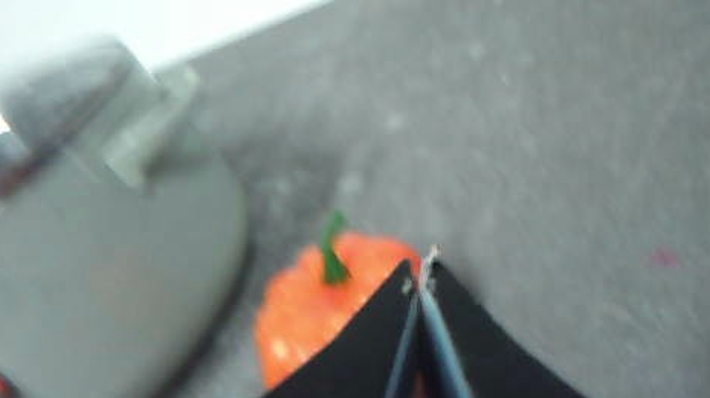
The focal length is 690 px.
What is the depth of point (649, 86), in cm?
39.0
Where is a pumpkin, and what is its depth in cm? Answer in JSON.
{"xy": [319, 307], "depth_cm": 27.8}
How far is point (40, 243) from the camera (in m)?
0.296
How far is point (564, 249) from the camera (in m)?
0.317
